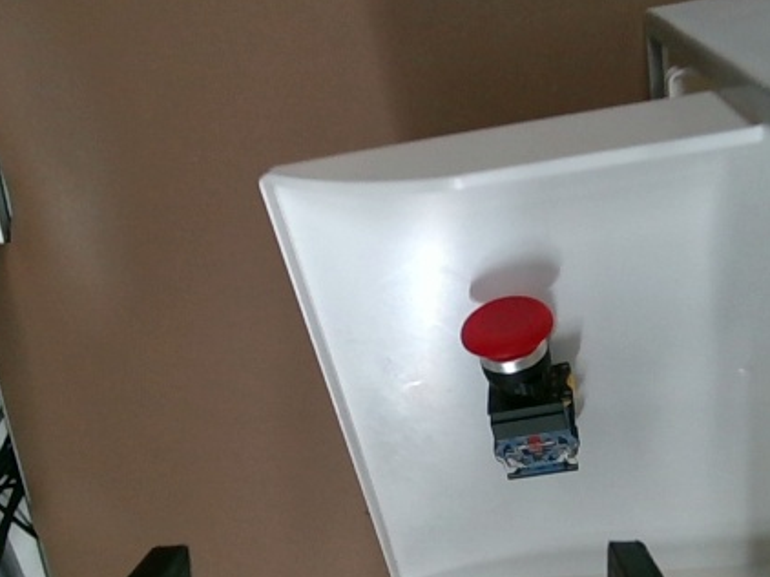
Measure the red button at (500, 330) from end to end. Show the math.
Actual span ~ 3.9 cm
Edge pixels: (462, 340), (554, 317)
Apparent span = sqrt((554 - 462)**2 + (340 - 317)**2) = 95 px
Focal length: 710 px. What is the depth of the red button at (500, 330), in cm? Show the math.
Depth = focal length * actual span / apparent span = 710 * 3.9 / 95 = 29.1 cm
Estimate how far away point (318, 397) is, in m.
0.518
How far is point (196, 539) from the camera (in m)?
0.602
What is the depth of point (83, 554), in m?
0.625
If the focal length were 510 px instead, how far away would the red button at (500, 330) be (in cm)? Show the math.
Depth = focal length * actual span / apparent span = 510 * 3.9 / 95 = 20.9 cm
